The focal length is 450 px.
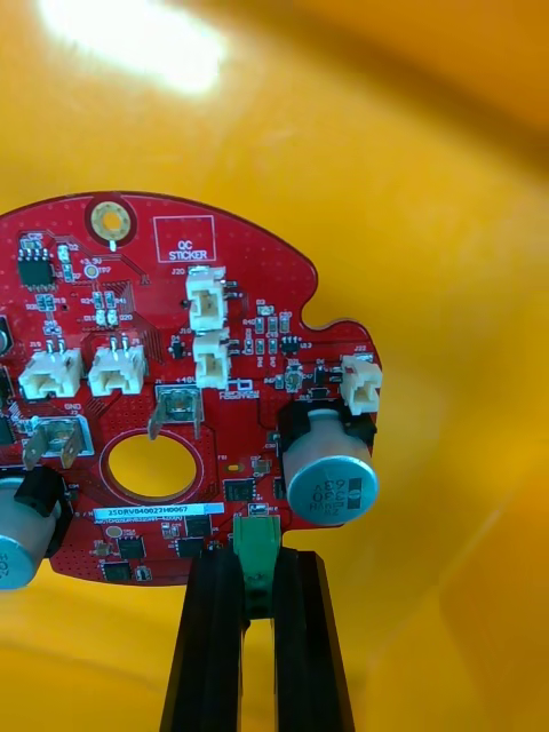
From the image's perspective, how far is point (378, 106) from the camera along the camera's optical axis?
0.391 feet

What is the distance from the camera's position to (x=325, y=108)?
0.392ft

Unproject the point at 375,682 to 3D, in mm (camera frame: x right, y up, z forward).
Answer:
(51, -150, 204)

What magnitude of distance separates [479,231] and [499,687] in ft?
0.487

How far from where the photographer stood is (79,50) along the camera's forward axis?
11.4 centimetres

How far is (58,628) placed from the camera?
0.195 meters

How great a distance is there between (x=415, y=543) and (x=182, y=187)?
158 millimetres

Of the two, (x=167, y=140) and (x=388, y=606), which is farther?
(x=388, y=606)

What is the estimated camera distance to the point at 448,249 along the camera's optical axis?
0.440 ft

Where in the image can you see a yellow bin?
[435, 172]

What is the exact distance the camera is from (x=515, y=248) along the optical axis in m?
0.134

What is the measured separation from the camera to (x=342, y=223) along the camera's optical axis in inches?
5.16

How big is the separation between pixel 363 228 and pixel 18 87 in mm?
100

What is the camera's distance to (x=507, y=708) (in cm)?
14.3

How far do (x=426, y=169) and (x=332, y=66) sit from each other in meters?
0.037

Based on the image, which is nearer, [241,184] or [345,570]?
[241,184]

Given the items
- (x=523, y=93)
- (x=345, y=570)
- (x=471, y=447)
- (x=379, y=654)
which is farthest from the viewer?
(x=379, y=654)

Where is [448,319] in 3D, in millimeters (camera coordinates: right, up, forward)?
(59, 11, 143)

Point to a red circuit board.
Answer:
[172, 376]
